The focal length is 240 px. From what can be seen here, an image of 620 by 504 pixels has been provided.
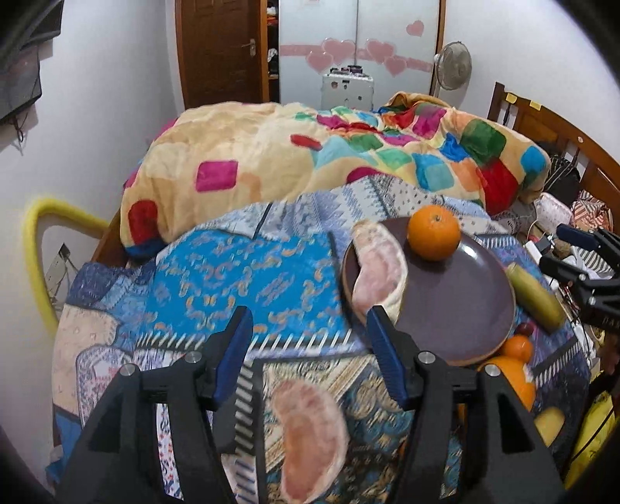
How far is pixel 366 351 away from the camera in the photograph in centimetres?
18.3

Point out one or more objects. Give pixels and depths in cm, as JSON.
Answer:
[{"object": "bedspread", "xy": [240, 278], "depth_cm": 23.7}]

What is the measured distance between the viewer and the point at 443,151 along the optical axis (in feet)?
2.053

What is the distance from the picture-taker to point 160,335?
0.614 feet

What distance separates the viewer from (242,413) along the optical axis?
14.4 centimetres

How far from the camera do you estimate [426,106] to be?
0.731 meters

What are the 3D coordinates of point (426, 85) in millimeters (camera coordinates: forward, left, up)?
(1580, -1044, 1481)

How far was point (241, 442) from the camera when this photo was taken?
0.127 metres

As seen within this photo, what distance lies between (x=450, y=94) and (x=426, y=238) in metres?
2.000

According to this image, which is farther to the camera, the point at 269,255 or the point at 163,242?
the point at 163,242

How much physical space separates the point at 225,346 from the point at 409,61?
2302 mm

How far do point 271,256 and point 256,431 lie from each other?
17.5cm

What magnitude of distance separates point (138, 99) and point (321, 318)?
2065 millimetres

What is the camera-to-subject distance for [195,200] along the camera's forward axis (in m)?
0.442

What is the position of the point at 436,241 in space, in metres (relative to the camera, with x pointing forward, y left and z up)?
(0.225, -0.131, 0.009)

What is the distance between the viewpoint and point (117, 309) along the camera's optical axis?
315mm

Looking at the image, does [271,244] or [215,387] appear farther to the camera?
[271,244]

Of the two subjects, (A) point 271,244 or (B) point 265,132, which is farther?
(B) point 265,132
